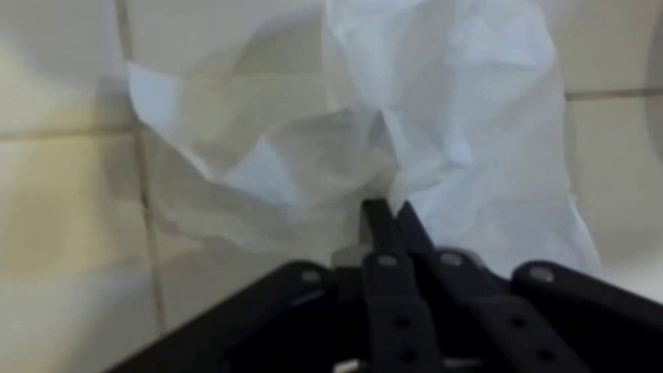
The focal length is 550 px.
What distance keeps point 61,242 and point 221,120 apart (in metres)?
0.074

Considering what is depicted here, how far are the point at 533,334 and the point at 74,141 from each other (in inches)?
5.79

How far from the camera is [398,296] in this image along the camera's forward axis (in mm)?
109

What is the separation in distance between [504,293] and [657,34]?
0.142m

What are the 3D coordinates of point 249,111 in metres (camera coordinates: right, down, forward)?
(-0.026, -0.024, 0.173)

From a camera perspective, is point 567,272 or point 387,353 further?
point 567,272

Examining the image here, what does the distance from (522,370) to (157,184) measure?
0.136 meters

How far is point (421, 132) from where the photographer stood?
0.157 meters

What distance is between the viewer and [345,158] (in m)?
0.159

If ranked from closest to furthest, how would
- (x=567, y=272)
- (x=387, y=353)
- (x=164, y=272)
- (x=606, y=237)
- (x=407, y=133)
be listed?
(x=387, y=353), (x=567, y=272), (x=407, y=133), (x=164, y=272), (x=606, y=237)

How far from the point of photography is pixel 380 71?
0.493 feet

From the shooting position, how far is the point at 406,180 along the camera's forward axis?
6.23 inches

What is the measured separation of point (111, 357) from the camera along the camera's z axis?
0.681ft

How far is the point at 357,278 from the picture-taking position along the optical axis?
130 mm

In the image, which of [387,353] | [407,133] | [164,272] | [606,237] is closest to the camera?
[387,353]

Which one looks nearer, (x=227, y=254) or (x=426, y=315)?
(x=426, y=315)

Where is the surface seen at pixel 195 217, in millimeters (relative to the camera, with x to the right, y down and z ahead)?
(-48, 11, 192)

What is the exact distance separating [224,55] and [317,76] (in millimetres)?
31

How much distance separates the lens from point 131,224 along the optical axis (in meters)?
0.189

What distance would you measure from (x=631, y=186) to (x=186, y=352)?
0.645ft

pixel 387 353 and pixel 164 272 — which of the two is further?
pixel 164 272

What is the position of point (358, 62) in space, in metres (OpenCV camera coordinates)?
(0.007, -0.034, 0.149)

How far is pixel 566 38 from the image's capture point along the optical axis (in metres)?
0.198
